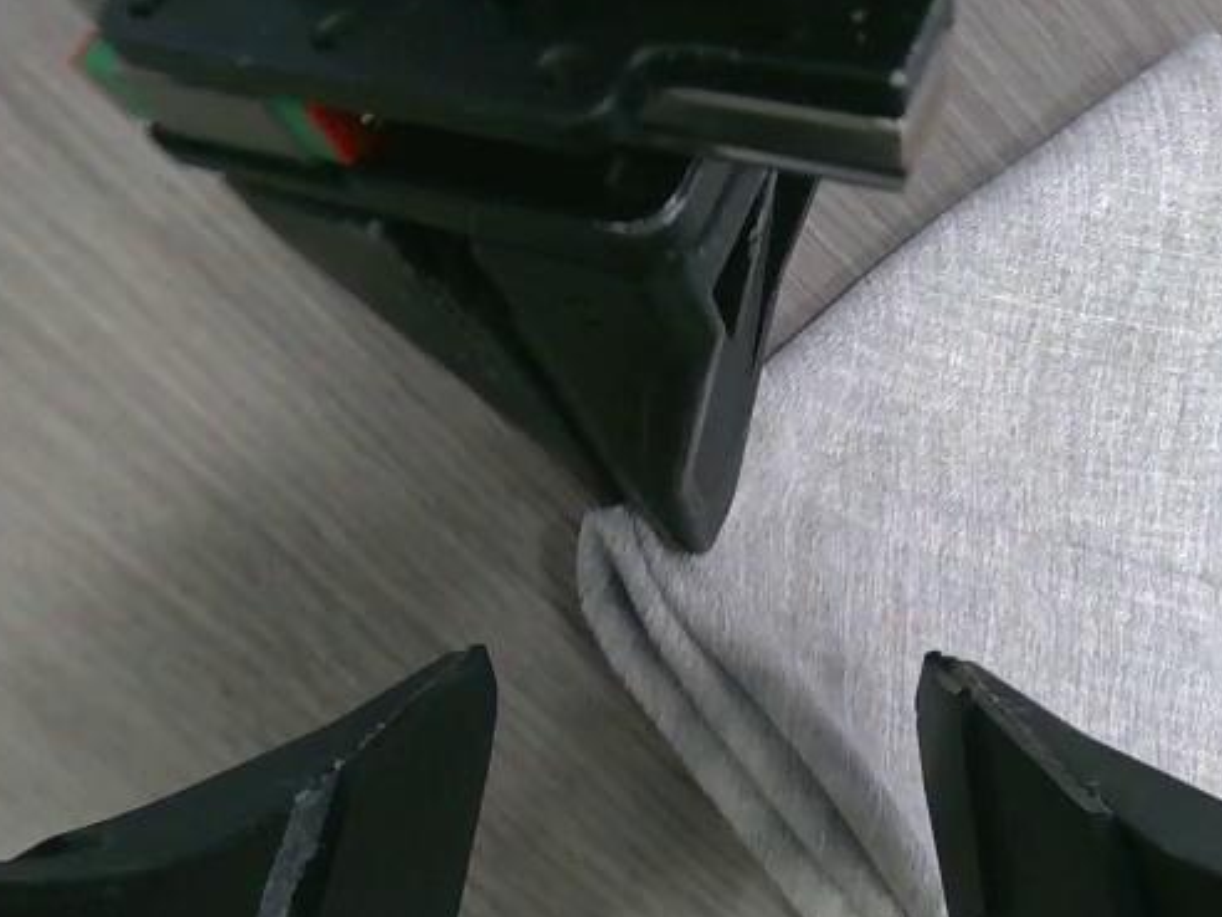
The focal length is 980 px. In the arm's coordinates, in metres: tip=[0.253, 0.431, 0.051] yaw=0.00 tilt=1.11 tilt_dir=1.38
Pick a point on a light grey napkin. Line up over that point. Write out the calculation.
Light grey napkin: pixel (1156, 441)
Where the gripper would land: (654, 700)
Error right in the image ≈ 0.123 m
Error up in the image ≈ 0.065 m
Image right, in the arm's axes = (cos(yaw), sin(yaw)) = (cos(0.00), sin(0.00)) = (1.000, 0.000)
Image up, in the arm's axes = (-sin(yaw), cos(yaw)) = (0.000, 1.000)
Move = error right × image right + error up × image up = 0.123 × (1.000, 0.000) + 0.065 × (0.000, 1.000) = (0.123, 0.065) m
Target = tip + move = (0.253, 0.431) + (0.123, 0.065) = (0.376, 0.496) m
Distance to move = √(0.123² + 0.065²) = 0.139 m
Lined up to begin with (within 0.02 m)? 0.139 ≥ 0.02, so no
